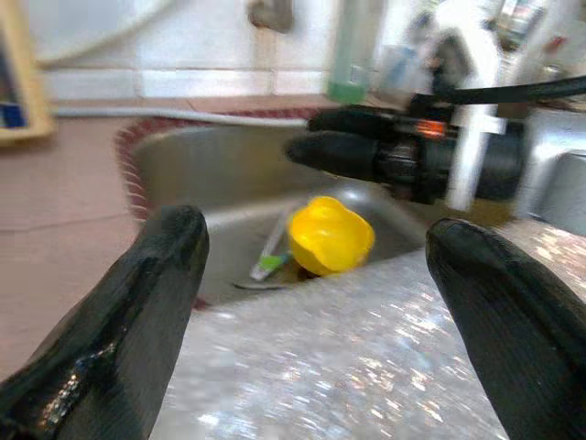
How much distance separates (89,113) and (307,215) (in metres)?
0.279

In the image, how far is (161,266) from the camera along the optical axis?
7.1 centimetres

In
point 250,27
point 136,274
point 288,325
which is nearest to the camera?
point 136,274

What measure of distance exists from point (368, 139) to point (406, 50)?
1.374ft

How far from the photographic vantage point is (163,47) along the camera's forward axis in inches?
17.88

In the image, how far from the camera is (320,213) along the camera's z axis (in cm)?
49.8

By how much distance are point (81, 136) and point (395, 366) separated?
35.6 cm

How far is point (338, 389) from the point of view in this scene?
14.4 cm

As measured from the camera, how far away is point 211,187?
0.483 metres

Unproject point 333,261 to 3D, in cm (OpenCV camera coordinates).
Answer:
(4.6, 5.0, 43.8)

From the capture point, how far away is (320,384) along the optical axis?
14.4 centimetres

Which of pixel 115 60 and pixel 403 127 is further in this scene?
pixel 115 60

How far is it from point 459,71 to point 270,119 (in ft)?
1.034

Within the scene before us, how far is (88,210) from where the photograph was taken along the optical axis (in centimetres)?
26.5

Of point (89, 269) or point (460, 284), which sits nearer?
point (460, 284)

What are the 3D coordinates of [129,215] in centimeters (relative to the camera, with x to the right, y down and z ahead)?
(-12.1, -0.3, 26.6)

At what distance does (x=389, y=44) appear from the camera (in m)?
0.626

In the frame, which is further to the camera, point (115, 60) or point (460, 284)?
point (115, 60)

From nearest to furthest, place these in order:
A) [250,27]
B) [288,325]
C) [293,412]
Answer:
1. [293,412]
2. [288,325]
3. [250,27]

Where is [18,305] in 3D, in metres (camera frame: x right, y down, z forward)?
(-0.144, 0.045, 0.189)

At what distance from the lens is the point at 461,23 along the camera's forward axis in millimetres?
184

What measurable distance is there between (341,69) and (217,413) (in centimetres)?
51.8
